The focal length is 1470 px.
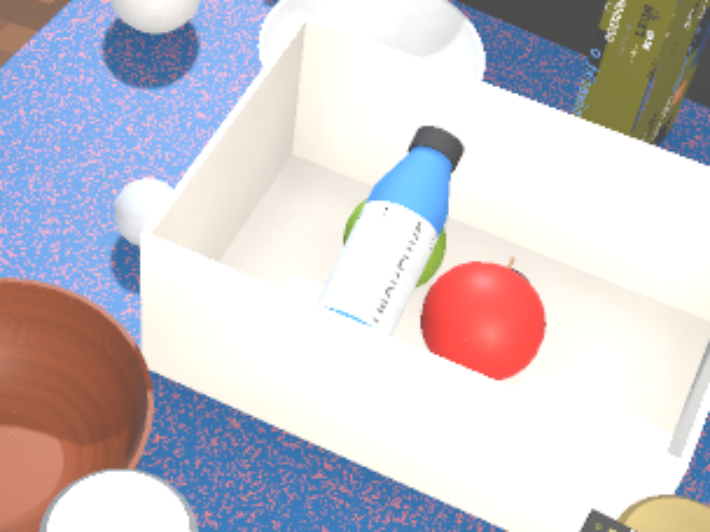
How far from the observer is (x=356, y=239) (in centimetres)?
82.1

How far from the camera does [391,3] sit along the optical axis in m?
1.048

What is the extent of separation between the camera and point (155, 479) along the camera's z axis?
0.690 m

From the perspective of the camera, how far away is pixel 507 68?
3.459 feet

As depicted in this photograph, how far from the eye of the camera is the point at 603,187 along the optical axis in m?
0.882
